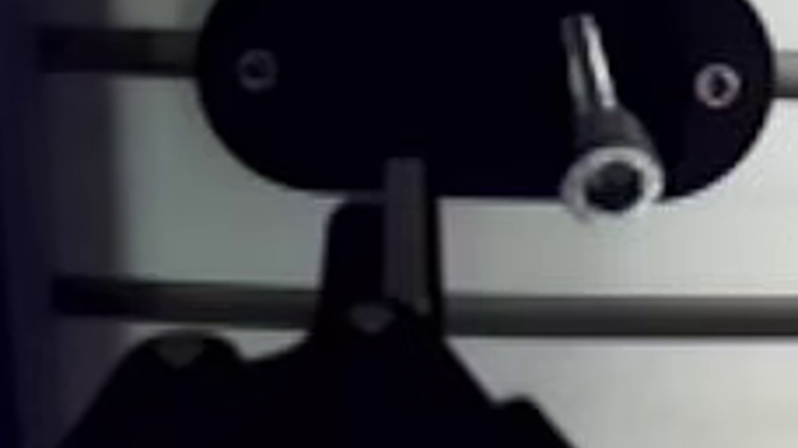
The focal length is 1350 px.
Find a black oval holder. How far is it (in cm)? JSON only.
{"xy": [376, 57], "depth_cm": 23.4}
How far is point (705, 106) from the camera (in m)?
0.24
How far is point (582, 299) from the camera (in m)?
0.26
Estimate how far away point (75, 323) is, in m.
0.26
